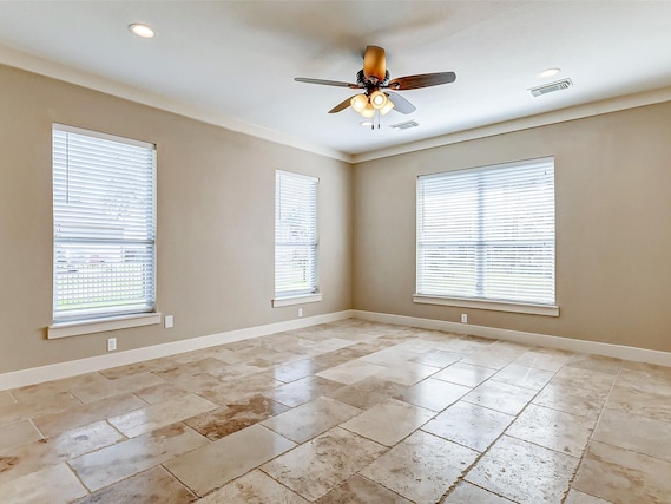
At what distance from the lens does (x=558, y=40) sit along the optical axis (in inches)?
119

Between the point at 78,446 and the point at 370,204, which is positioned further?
the point at 370,204

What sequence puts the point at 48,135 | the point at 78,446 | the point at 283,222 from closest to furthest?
the point at 78,446
the point at 48,135
the point at 283,222

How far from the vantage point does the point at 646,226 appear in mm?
4084

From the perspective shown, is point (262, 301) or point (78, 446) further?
point (262, 301)

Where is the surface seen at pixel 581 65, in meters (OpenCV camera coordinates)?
(2.28, -1.72, 3.45)

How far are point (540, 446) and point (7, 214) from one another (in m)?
4.52

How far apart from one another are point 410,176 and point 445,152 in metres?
0.65

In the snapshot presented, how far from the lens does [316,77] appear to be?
3696 millimetres

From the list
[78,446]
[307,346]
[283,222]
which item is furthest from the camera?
[283,222]

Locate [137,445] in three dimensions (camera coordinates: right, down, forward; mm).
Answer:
(-1232, 1204, 2322)

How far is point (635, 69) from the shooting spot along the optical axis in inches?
139

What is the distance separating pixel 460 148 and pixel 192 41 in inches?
152

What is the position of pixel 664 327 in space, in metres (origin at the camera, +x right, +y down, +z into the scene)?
(3.52, 0.81, 3.98)

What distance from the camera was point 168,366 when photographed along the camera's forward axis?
3905mm

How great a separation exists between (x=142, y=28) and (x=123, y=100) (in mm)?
1287

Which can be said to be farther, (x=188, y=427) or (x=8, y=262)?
(x=8, y=262)

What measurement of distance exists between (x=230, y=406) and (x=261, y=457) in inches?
31.5

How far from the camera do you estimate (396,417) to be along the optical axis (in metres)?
2.74

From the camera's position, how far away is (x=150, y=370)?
378cm

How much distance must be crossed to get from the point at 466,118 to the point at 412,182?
4.58 feet

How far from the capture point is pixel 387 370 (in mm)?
3823

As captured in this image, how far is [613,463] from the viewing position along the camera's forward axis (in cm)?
215
